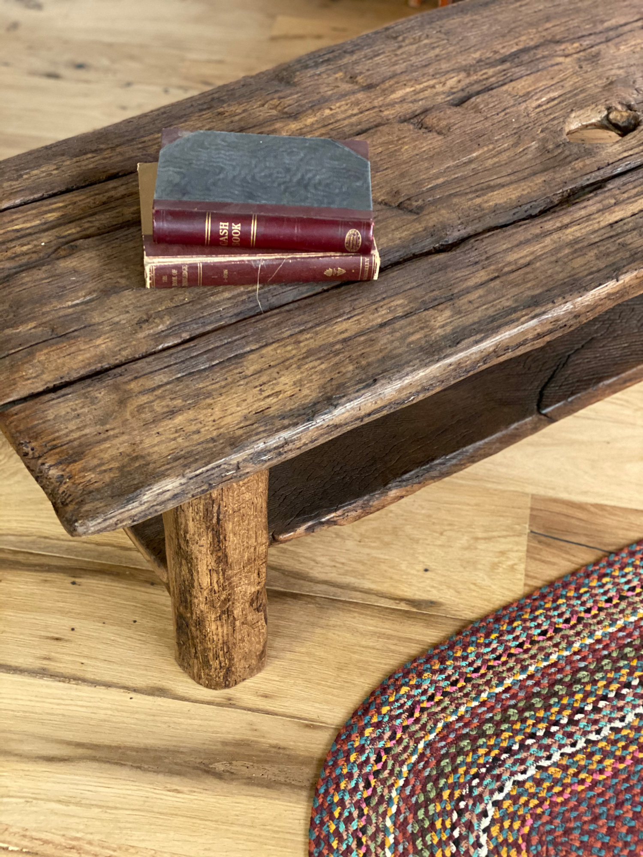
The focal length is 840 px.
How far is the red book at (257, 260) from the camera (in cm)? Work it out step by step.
Endpoints: (143, 250), (374, 242)
Real size: about 22.1 cm
Apparent size = sqrt((374 - 143)^2 + (250 - 242)^2) = 231 px
Depth = focal length * real size / apparent size = 840 * 22.1 / 231 = 80.4 cm
